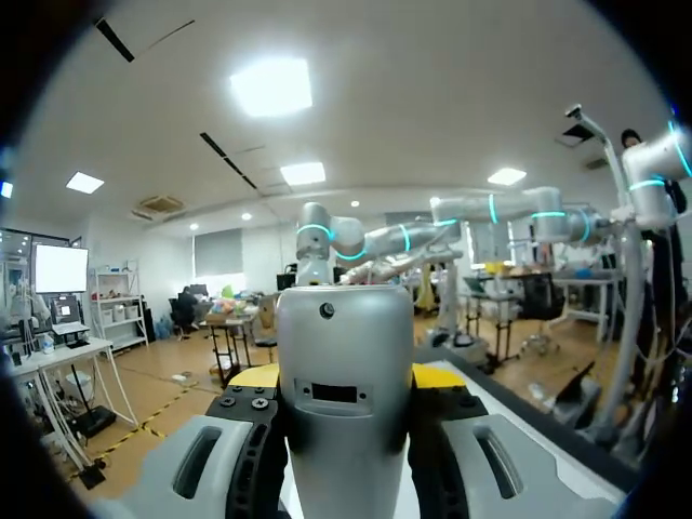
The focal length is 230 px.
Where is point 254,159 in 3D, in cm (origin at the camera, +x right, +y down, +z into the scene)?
(-123.6, -138.2, 251.6)

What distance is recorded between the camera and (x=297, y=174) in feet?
10.403

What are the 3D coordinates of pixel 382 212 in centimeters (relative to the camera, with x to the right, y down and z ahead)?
(74.1, -131.6, 535.3)

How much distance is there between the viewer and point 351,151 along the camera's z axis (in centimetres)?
274.0

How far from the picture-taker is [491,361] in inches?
76.61

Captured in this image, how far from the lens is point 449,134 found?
2.302 meters

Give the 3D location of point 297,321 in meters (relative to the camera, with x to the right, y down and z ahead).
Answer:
(-0.018, 0.018, 0.075)

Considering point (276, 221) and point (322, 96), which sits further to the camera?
point (276, 221)

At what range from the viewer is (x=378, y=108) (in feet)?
6.109

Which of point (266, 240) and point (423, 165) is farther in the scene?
point (266, 240)

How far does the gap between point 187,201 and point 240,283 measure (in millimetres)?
2210

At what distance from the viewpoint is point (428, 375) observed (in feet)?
0.285

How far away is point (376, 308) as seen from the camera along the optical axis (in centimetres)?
7.3

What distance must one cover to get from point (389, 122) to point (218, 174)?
2370 mm

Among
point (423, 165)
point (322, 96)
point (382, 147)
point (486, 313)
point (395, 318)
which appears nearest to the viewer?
point (395, 318)

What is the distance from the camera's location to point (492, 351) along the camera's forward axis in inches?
84.20

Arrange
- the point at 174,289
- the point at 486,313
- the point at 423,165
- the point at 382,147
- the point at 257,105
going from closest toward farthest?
1. the point at 257,105
2. the point at 382,147
3. the point at 423,165
4. the point at 486,313
5. the point at 174,289

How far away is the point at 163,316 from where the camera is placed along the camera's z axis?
3765 millimetres

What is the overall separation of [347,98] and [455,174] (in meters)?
2.627

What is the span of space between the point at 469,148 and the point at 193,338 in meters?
6.004

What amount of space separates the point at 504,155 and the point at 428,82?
2067 mm

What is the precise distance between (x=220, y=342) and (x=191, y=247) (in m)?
2.860
